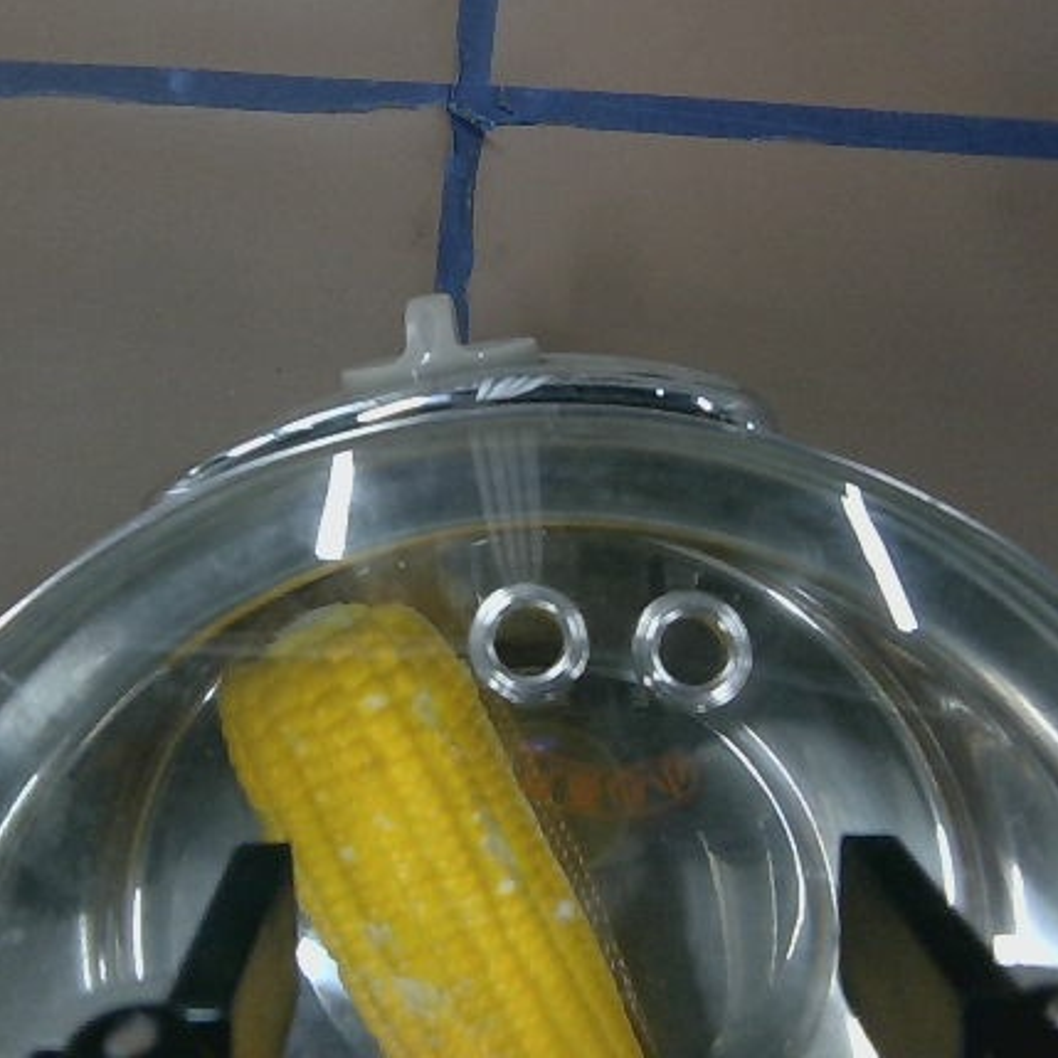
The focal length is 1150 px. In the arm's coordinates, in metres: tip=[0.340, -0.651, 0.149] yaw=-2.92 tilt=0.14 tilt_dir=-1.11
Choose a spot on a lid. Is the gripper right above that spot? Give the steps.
Lid: pixel (748, 657)
Spot straight below the gripper: (542, 695)
Offset right in the image: about 0.045 m
Offset up in the image: about 0.017 m
Image right, in the arm's axes = (cos(yaw), sin(yaw)) = (cos(-2.92), sin(-2.92)) = (-0.976, -0.220)
Image up, in the arm's axes = (-sin(yaw), cos(yaw)) = (0.220, -0.976)
Move = offset right * image right + offset up * image up = 0.045 * (-0.976, -0.220) + 0.017 * (0.220, -0.976) = (-0.040, -0.026) m
New position = tip + move = (0.340, -0.651) + (-0.040, -0.026) = (0.300, -0.677) m
Length of the move = sqrt((-0.040)^2 + (-0.026)^2) = 0.048 m
Lined up (within 0.02 m)? 0.048 >= 0.02, so no
